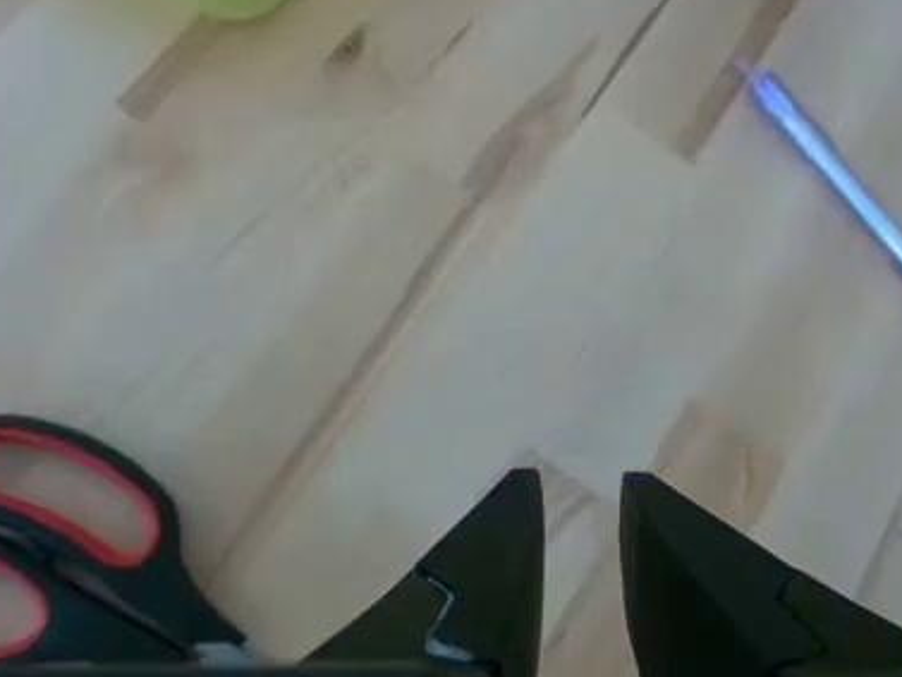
(1) In the wrist camera, up or down from the end effector centerline, how far is the scissors in millimeters? Just the number. Use signs: + is down.
Solution: 90
(2) In the approach direction, what's the distance between the fingertips and the scissors in millimeters? Just the number.
Solution: 85
(3) In order to align with the scissors, should the arm translate left or right?
Solution: left
